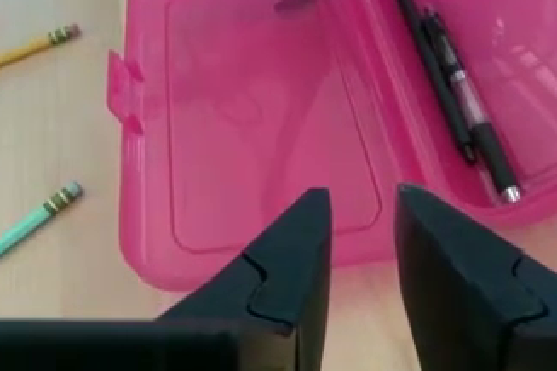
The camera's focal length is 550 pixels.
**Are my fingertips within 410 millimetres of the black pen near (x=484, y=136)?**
Yes.

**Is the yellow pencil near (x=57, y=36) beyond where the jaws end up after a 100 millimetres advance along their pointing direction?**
Yes.

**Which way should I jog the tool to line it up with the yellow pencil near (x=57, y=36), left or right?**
I'd say left.

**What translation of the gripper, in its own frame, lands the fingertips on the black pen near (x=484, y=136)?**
Shift 78 millimetres to the right, 48 millimetres down and 157 millimetres forward.

